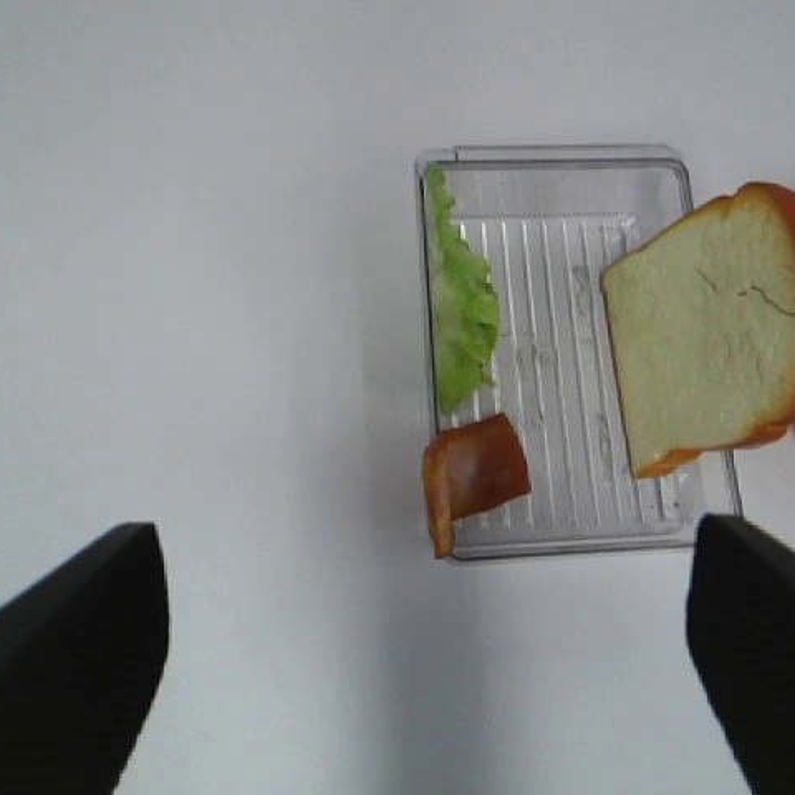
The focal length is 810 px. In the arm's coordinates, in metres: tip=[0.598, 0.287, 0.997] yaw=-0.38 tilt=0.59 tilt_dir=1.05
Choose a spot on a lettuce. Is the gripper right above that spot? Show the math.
Lettuce: pixel (464, 298)
Where the gripper would land: (355, 554)
Error right in the image ≈ 0.039 m
Error up in the image ≈ 0.104 m
Image right, in the arm's axes = (cos(yaw), sin(yaw)) = (cos(-0.38), sin(-0.38)) = (0.929, -0.371)
Image up, in the arm's axes = (-sin(yaw), cos(yaw)) = (0.371, 0.929)
Move = error right · image right + error up · image up = 0.039 · (0.929, -0.371) + 0.104 · (0.371, 0.929) = (0.075, 0.082) m
Goal = tip + move = (0.598, 0.287) + (0.075, 0.082) = (0.673, 0.369) m
Distance to move = √(0.075² + 0.082²) = 0.111 m
Lined up (within 0.02 m)? 0.111 ≥ 0.02, so no
